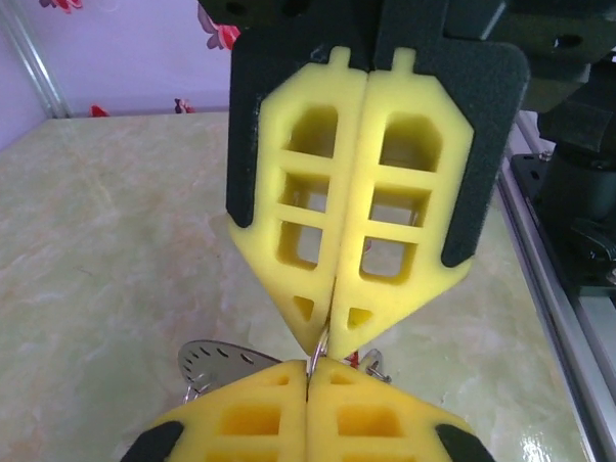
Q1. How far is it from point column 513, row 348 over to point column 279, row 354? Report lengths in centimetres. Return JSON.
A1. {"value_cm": 16.5}

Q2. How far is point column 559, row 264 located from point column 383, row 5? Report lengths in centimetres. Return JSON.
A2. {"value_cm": 33.0}

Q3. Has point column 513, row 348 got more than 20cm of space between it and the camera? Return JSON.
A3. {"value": true}

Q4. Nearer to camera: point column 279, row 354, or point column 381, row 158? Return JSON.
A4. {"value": "point column 381, row 158"}

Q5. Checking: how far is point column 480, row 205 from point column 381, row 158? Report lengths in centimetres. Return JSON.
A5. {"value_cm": 2.0}

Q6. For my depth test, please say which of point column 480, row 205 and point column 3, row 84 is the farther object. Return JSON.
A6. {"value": "point column 3, row 84"}

